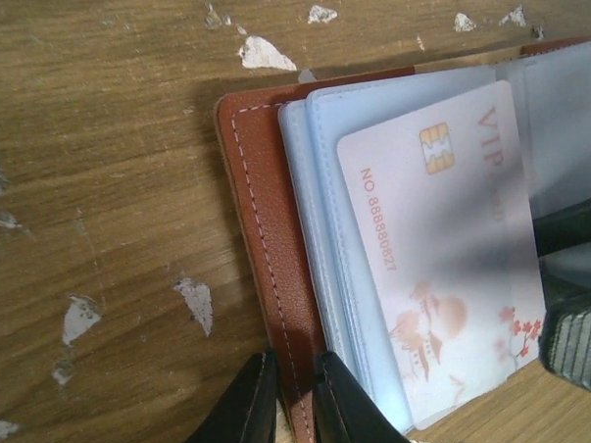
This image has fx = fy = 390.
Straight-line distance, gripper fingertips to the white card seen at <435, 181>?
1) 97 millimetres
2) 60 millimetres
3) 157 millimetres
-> 2
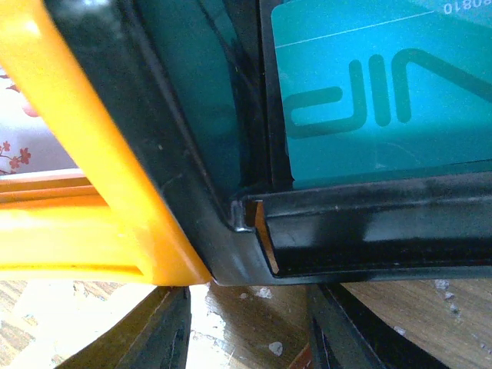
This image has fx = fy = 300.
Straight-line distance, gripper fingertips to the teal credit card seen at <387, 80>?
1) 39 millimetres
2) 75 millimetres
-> 2
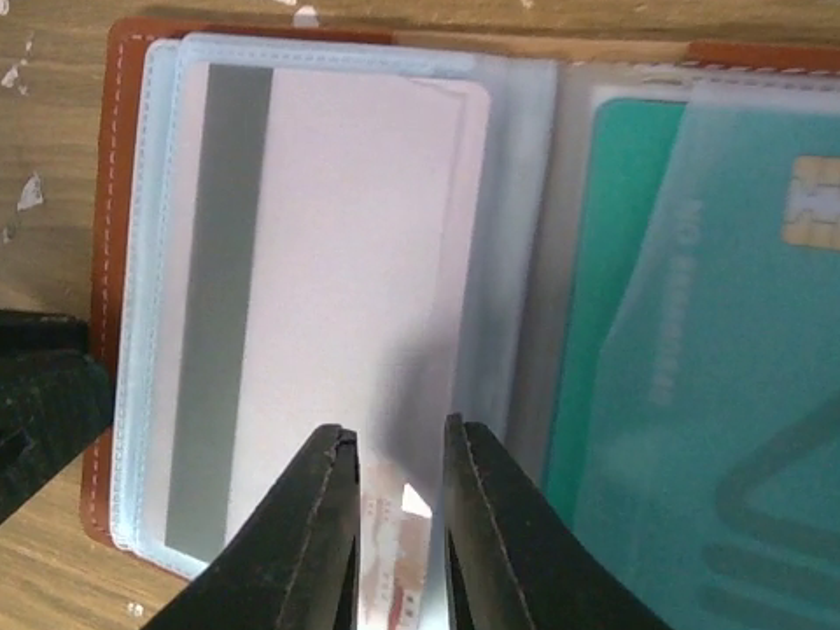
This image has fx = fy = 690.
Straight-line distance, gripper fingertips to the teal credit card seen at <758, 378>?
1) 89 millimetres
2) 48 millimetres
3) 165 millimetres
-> 2
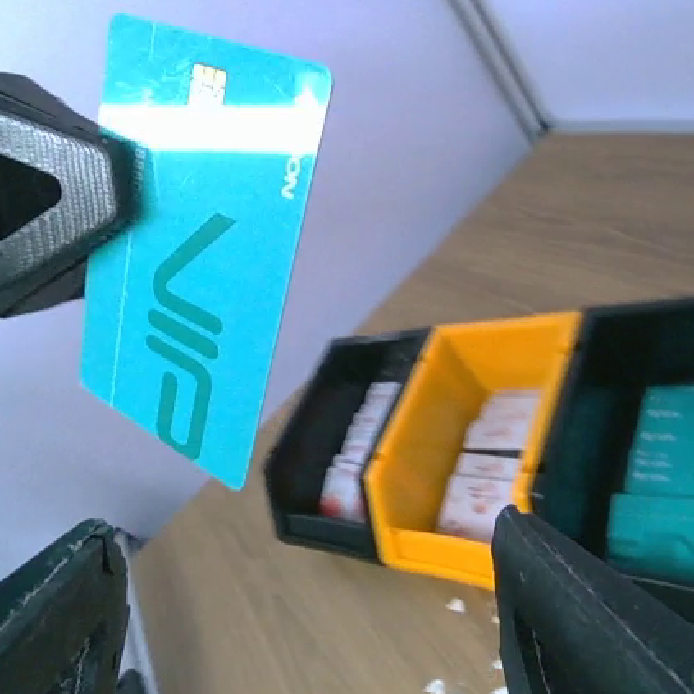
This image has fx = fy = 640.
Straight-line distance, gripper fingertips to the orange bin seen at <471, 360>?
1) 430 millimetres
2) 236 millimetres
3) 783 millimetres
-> 1
